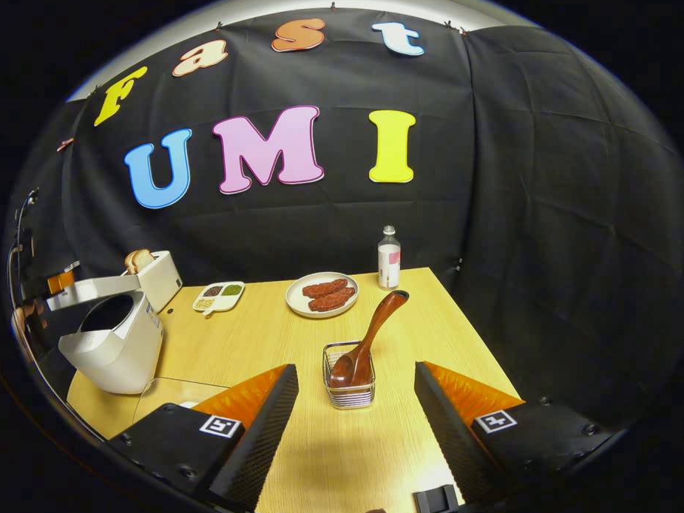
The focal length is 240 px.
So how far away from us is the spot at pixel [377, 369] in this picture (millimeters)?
Close to 401 millimeters.

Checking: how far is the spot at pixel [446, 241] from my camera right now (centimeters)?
Depth: 92.5 centimeters.

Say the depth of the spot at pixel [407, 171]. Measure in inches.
The depth is 30.8 inches.

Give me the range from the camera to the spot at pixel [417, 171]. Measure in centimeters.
The depth is 78.8 centimeters.

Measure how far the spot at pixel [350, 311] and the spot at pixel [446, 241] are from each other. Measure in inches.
Just about 22.9 inches.

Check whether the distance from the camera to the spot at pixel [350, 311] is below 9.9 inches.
no

